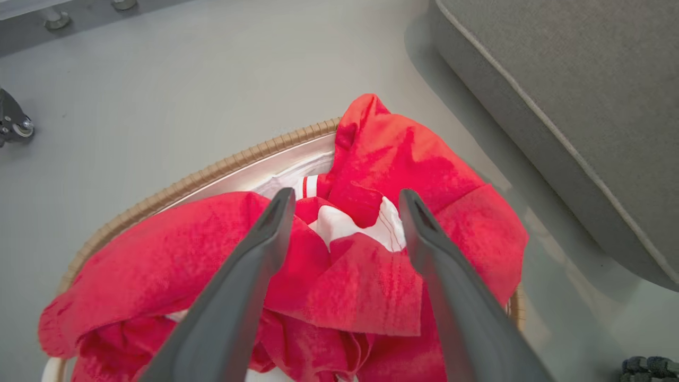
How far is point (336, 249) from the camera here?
18.5 cm

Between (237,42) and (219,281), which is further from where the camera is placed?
(237,42)

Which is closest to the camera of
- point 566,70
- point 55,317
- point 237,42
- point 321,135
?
point 55,317

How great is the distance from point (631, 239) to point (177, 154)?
1.901 feet

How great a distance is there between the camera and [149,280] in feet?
0.442

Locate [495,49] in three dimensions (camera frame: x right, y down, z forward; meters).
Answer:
(0.199, -0.172, 0.327)

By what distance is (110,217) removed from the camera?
30.0cm

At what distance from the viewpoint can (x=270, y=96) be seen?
395mm

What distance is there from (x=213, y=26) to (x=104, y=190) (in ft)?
0.983

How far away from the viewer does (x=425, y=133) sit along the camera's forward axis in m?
0.227

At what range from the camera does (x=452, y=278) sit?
7.1 centimetres

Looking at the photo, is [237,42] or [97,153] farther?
[237,42]

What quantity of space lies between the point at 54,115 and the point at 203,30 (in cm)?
24.2

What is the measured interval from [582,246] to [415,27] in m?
0.486

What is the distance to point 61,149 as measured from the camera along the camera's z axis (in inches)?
12.35

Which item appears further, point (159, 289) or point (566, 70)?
point (566, 70)

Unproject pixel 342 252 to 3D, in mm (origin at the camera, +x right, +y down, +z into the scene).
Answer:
(2, 48, 180)

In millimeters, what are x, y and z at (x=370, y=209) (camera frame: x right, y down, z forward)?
(25, 22, 215)

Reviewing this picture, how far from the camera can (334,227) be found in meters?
0.196

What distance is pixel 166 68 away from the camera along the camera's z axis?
379 millimetres

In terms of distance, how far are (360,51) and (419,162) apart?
32.2cm

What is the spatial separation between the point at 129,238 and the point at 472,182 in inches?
9.36

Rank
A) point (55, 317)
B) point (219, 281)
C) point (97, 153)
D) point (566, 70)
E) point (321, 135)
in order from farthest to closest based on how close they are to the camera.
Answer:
point (97, 153) > point (566, 70) > point (321, 135) > point (55, 317) > point (219, 281)
